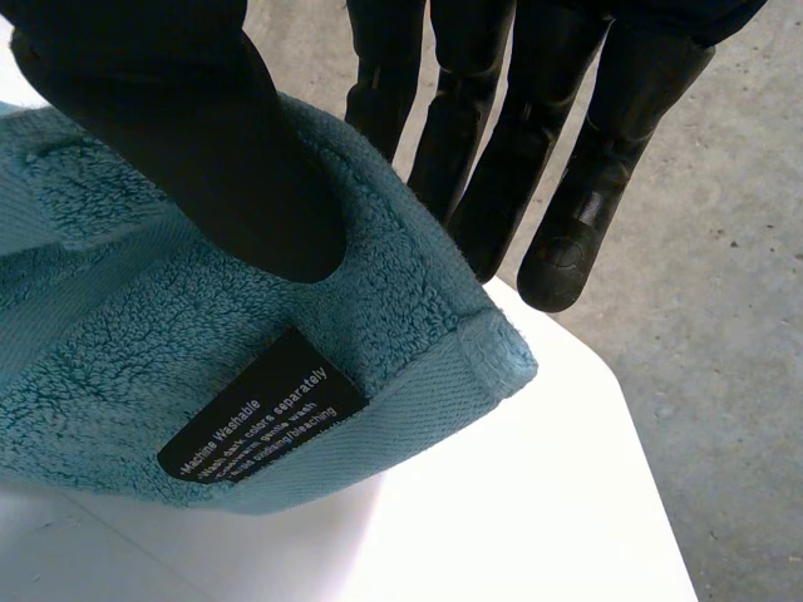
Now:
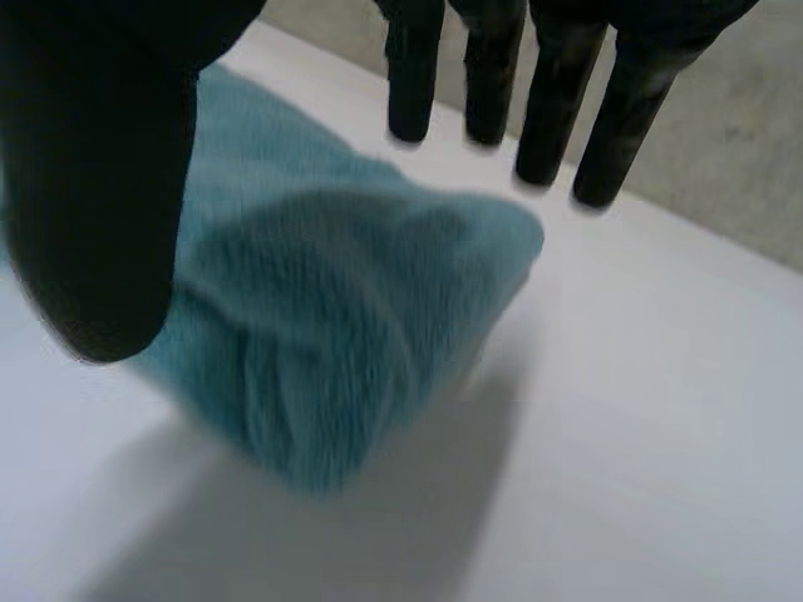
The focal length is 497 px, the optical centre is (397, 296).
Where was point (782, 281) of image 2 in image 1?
[547, 333]
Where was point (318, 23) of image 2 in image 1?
out of view
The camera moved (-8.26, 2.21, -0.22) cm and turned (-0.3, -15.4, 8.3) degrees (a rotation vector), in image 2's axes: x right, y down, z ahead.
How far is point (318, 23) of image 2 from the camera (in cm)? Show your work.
Same point in image 1: out of view, so can't triangulate
Depth ≈ 70.2 cm
